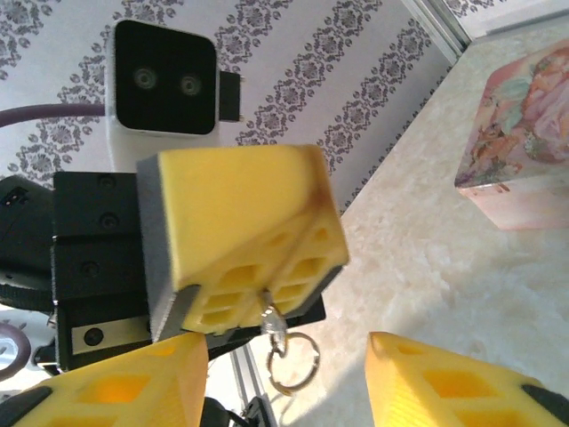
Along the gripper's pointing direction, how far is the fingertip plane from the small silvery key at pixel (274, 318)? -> 1.1cm
